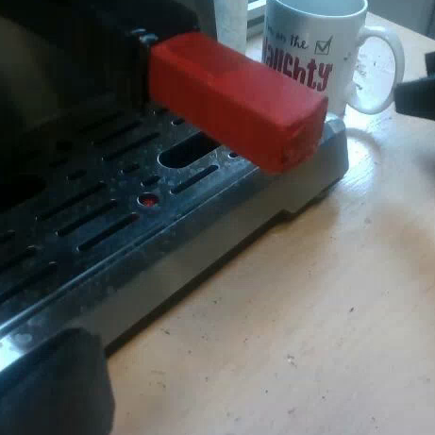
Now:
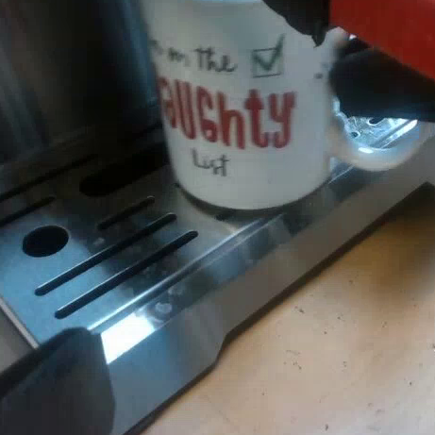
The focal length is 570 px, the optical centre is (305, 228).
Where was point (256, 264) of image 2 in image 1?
[117, 292]
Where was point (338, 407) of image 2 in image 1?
[199, 419]
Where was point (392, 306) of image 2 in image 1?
[252, 322]
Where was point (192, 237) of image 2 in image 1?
[53, 268]
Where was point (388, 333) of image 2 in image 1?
[248, 348]
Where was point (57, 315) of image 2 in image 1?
out of view
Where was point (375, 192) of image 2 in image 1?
[235, 219]
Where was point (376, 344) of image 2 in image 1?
[236, 359]
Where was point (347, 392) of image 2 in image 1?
[208, 404]
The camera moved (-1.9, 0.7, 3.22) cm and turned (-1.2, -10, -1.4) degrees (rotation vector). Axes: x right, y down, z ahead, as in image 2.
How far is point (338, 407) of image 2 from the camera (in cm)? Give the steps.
Same point in image 1: (199, 419)
Lens distortion: small
Without the rotation = (199, 419) rotated by (1.2, 10, 1.4) degrees = (296, 401)
Parallax in x = 296 - 338 = -42 px
Pixels from centre = 296 - 305 = -9 px
Depth = (focal length × move right - pixels from centre × move ahead) / parallax = (570 × (-1.9) - (-9) × 3.22) / (-42) = (-1083 - (-28.98)) / (-42) = -1054.02 / (-42) = 25.1 cm
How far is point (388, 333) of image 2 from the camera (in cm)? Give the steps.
Same point in image 1: (248, 348)
Lens distortion: small
Without the rotation = (248, 348) rotated by (1.2, 10, 1.4) degrees = (345, 335)
Parallax in x = 345 - 388 = -43 px
Pixels from centre = 345 - 305 = 40 px
Depth = (focal length × move right - pixels from centre × move ahead) / parallax = (570 × (-1.9) - 40 × 3.22) / (-43) = (-1083 - 128.8) / (-43) = -1211.8 / (-43) = 28.2 cm
